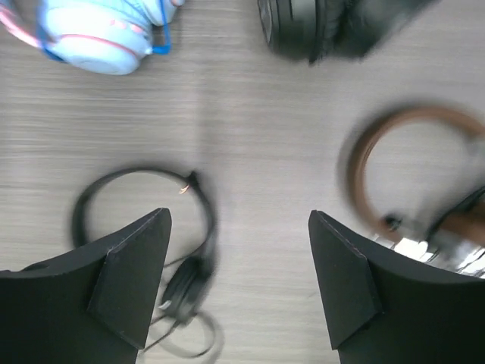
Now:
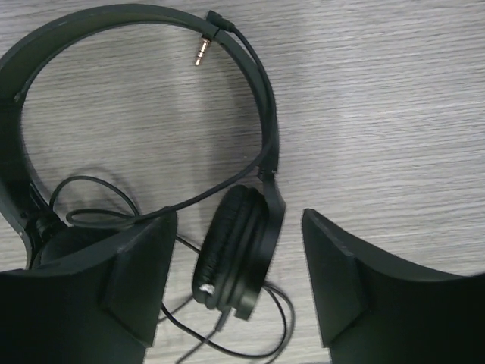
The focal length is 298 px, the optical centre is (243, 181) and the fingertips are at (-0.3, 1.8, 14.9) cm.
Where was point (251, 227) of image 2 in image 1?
[193, 277]
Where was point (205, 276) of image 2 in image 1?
[167, 297]
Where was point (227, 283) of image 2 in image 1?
[178, 299]
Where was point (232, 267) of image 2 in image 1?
[181, 292]
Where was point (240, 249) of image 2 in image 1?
[186, 285]
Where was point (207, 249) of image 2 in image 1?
[170, 283]
